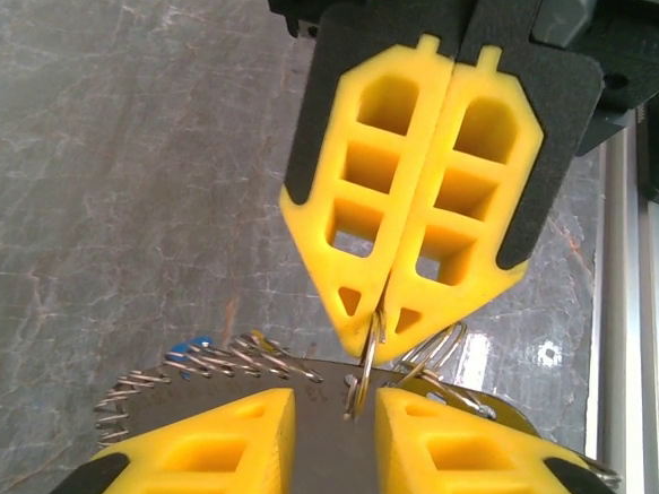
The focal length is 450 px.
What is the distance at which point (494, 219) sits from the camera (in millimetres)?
84

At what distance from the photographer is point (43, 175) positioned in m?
0.24

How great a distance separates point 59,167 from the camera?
0.24m

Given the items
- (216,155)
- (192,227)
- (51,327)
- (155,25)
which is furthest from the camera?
(155,25)

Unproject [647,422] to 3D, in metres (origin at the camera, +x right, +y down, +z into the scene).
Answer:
(0.168, 0.093, 0.234)

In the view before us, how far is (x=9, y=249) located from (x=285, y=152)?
156 mm

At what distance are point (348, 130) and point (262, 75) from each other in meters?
0.25

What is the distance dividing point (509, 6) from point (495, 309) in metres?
0.20

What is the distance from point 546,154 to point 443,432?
0.171 ft

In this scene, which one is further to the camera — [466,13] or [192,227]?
[192,227]

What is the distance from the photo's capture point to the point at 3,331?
20.0cm

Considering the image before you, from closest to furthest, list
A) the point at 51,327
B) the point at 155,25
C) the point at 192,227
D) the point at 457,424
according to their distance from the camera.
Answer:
the point at 457,424, the point at 51,327, the point at 192,227, the point at 155,25

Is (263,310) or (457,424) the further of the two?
(263,310)

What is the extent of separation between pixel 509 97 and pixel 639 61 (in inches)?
1.80

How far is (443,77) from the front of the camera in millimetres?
80

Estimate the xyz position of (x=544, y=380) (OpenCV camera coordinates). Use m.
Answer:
(0.114, 0.071, 0.235)

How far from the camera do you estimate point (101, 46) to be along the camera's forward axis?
0.29m

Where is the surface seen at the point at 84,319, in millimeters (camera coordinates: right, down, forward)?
(-116, 34, 209)

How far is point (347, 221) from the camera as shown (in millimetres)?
95

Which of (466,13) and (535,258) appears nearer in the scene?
(466,13)

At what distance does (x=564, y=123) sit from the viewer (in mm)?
79

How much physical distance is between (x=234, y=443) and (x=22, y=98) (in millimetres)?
282

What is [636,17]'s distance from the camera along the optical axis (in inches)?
3.91
